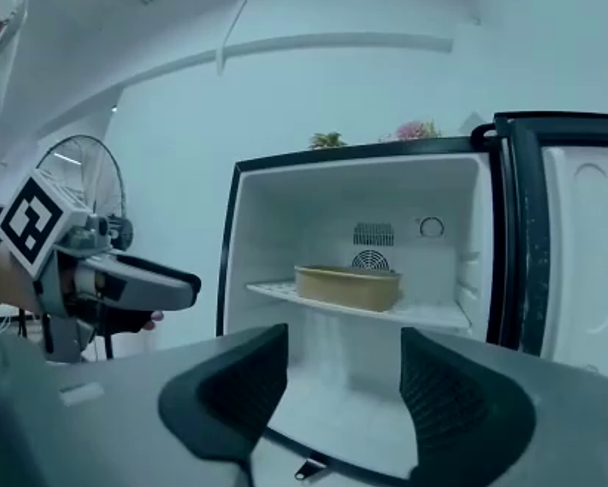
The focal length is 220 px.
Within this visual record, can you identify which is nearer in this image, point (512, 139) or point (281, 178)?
point (512, 139)

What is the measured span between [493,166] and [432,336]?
0.217 meters

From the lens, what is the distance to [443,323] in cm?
23.4

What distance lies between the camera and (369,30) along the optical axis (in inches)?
28.77

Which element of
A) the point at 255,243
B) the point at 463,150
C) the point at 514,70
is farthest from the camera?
the point at 514,70

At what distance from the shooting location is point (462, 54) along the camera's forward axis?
0.629m

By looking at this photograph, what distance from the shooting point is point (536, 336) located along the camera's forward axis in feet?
0.368

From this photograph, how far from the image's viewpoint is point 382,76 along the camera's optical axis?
77.5cm

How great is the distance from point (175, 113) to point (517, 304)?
152.7 centimetres

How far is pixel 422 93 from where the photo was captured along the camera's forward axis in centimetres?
71.5

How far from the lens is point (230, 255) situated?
38.1 cm

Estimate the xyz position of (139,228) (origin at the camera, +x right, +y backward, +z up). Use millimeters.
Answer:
(-883, -1095, 62)

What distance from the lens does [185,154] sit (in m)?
1.021

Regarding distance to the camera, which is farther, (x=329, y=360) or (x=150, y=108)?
(x=150, y=108)

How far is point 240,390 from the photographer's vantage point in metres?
0.072

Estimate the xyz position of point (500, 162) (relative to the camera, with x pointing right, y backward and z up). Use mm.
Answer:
(179, -148, 73)

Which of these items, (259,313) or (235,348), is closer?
(235,348)

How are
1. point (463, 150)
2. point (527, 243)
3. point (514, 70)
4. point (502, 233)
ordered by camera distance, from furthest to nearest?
1. point (514, 70)
2. point (463, 150)
3. point (502, 233)
4. point (527, 243)

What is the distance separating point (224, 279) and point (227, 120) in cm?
89.1

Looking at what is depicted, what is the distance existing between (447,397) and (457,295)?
1.128ft

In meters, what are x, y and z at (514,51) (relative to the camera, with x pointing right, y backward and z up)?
(0.768, -0.428, 0.728)

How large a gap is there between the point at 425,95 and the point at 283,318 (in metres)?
0.964

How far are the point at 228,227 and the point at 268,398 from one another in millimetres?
338
